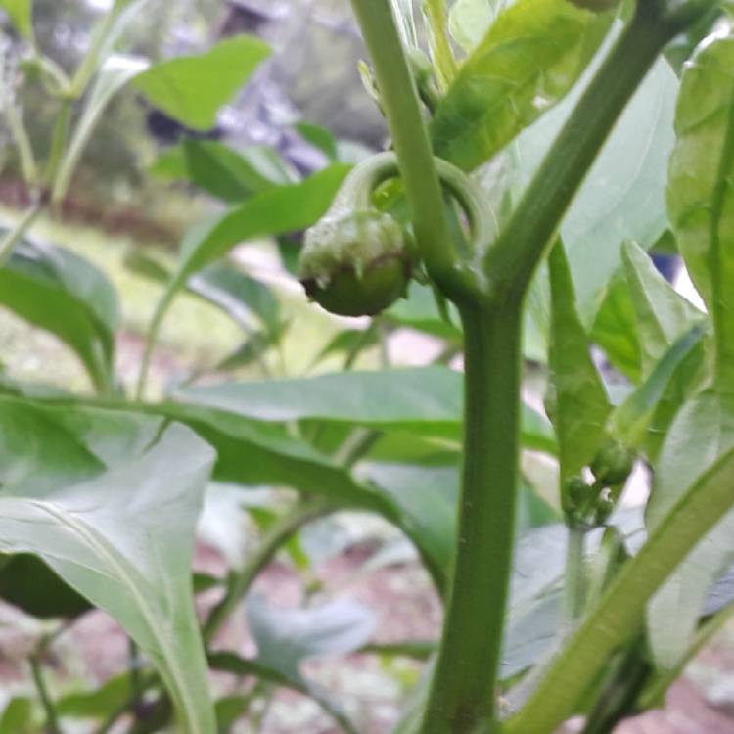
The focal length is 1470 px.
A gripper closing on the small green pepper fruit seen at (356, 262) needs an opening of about 1.5 centimetres.
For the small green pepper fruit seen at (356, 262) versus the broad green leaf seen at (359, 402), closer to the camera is the small green pepper fruit.
